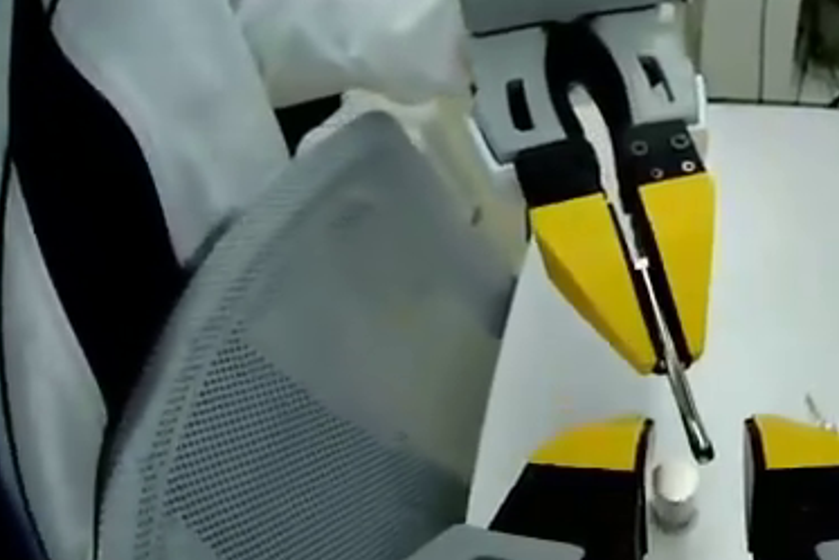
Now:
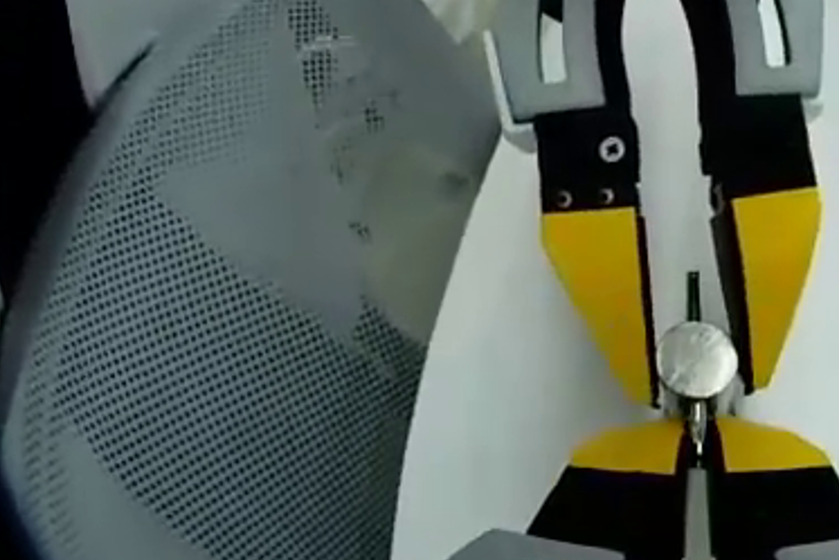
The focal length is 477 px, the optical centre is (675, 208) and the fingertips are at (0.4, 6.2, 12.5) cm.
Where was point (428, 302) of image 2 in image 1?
[469, 437]
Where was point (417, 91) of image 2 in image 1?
[444, 254]
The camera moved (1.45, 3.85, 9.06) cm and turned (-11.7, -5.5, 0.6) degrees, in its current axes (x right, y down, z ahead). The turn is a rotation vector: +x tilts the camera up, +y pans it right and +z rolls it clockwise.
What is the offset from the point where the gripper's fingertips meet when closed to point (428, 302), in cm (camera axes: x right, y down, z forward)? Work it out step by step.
Match in image 1: (469, 437)
Lens distortion: too large to triangulate
Depth: about 23.4 cm
Right of the camera: about -13.6 cm
Down from the camera: about 5.2 cm
Offset = (right, down, depth) - fingertips = (-13.6, 5.2, 23.4) - (0.4, 6.2, 12.5) = (-14.0, -1.0, 10.9) cm
Between the fingers? no
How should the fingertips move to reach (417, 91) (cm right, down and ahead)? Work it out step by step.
Match in image 1: (444, 254)
Lens distortion: too large to triangulate
Depth: about 23.0 cm
Right of the camera: about -14.3 cm
Down from the camera: about -6.5 cm
Offset = (right, down, depth) - fingertips = (-14.3, -6.5, 23.0) - (0.4, 6.2, 12.5) = (-14.7, -12.7, 10.5) cm
Between the fingers? no
